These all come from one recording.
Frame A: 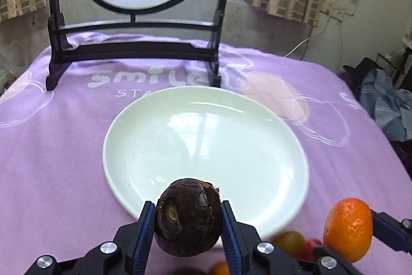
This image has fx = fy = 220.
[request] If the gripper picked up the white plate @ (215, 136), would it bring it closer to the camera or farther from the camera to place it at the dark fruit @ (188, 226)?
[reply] closer
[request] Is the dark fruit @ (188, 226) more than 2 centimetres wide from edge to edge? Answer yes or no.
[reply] yes
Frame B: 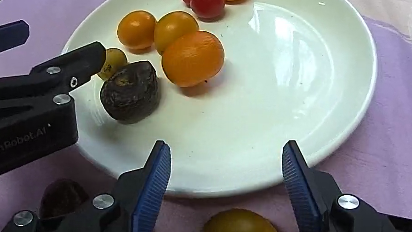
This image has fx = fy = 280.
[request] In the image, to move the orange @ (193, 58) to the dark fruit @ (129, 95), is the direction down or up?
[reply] down
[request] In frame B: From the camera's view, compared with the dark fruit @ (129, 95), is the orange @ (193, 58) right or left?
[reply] right
